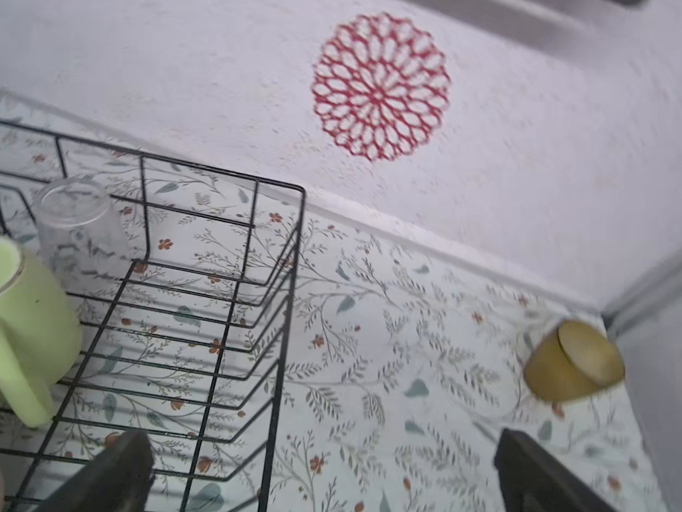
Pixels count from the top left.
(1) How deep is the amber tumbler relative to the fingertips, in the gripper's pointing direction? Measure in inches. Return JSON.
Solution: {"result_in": 8.3}
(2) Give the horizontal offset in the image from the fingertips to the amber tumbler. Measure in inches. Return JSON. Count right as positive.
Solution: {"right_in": 9.9}
